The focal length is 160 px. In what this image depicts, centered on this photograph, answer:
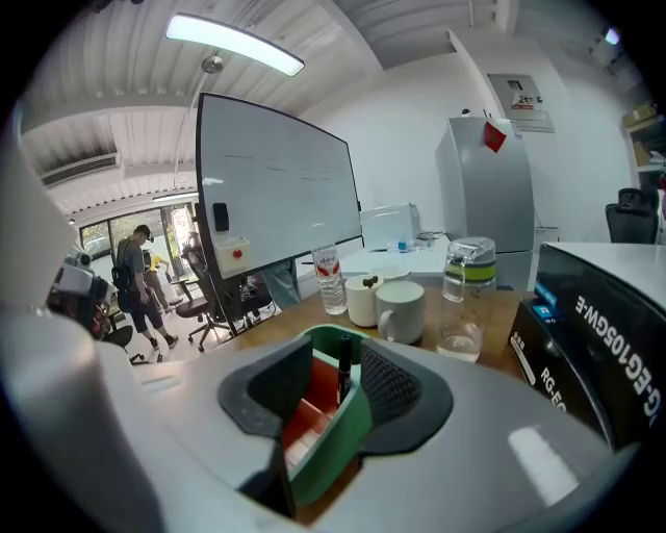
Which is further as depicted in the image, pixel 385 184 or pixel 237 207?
pixel 385 184

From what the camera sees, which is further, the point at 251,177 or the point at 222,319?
the point at 222,319

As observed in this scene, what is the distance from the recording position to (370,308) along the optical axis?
0.304 m

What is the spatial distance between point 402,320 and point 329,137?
141.5cm

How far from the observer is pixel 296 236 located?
851mm

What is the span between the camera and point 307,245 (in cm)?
92.1

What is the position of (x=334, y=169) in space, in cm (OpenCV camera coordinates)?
(-0.1, -75.0, 112.9)

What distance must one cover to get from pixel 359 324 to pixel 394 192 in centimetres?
160.1

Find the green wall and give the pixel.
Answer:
(338, 441)

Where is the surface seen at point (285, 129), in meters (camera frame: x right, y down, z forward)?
(-0.298, -0.819, 0.760)

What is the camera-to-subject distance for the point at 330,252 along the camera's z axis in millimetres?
362

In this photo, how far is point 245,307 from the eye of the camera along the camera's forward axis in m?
1.244

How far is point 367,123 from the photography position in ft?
4.749

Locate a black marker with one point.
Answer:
[342, 371]

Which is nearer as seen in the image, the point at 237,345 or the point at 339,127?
the point at 237,345

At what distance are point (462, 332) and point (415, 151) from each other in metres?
1.768

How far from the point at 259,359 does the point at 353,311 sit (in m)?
0.283

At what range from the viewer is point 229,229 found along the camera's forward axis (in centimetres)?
56.9

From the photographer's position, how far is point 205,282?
44.07 inches
